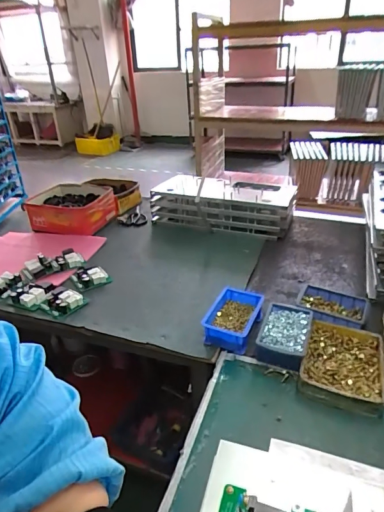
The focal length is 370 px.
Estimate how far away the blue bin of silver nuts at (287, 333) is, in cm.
75.8
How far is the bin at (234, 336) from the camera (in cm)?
80.9
